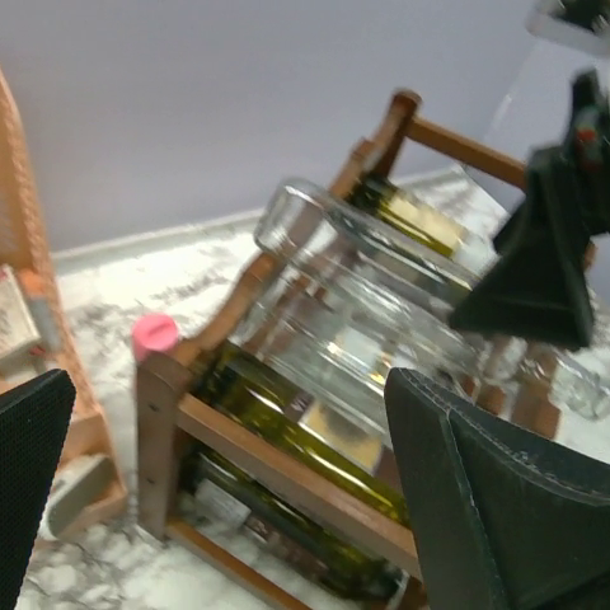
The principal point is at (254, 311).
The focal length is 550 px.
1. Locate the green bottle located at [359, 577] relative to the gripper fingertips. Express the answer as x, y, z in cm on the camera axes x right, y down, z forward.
(9.3, 19.9, 29.8)
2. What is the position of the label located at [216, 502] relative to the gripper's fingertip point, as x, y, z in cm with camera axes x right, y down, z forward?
(-2.5, 14.6, 32.3)
